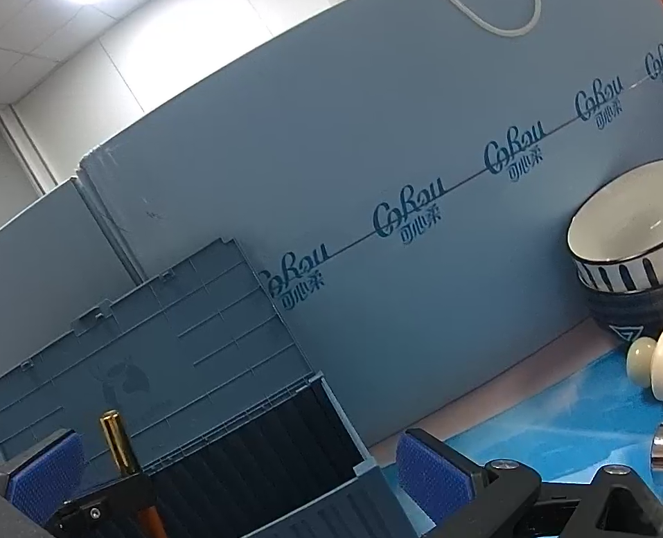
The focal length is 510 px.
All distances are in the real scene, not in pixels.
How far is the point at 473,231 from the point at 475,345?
79 mm

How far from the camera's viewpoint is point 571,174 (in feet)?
1.099

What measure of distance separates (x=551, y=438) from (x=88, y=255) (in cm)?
32.4

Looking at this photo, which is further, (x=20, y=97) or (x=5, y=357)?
(x=20, y=97)

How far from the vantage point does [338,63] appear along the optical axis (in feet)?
1.012

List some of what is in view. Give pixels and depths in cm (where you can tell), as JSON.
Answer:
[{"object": "box", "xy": [255, 474], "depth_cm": 28.0}, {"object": "pen", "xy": [123, 453]}]

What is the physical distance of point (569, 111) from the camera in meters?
0.327

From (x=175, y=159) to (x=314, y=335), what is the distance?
5.63 inches

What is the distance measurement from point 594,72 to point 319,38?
201 mm

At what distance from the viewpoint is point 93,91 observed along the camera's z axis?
11.899ft

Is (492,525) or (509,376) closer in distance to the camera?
(492,525)

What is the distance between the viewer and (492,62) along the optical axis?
1.040 ft

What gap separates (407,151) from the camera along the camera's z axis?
0.321m

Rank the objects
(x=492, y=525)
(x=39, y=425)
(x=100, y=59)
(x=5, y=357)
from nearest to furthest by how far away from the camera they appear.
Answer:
(x=492, y=525) → (x=39, y=425) → (x=5, y=357) → (x=100, y=59)

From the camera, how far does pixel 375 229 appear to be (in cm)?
32.8

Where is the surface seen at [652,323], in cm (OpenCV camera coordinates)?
(19.1, 2.6, 26.0)

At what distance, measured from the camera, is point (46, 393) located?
28.1cm

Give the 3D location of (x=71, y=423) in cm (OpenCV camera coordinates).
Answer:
(-15.7, 9.4, 27.6)
